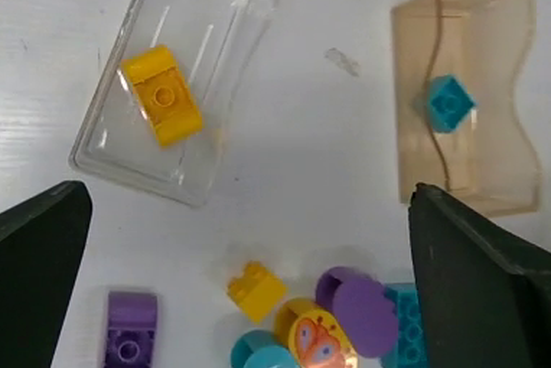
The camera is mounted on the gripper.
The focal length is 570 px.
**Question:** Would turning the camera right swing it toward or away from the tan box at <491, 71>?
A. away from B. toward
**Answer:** B.

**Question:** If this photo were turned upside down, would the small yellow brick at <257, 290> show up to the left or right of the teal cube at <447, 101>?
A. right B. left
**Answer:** A.

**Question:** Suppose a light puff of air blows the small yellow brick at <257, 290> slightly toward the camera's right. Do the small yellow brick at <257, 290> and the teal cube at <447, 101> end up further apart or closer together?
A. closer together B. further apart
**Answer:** A.

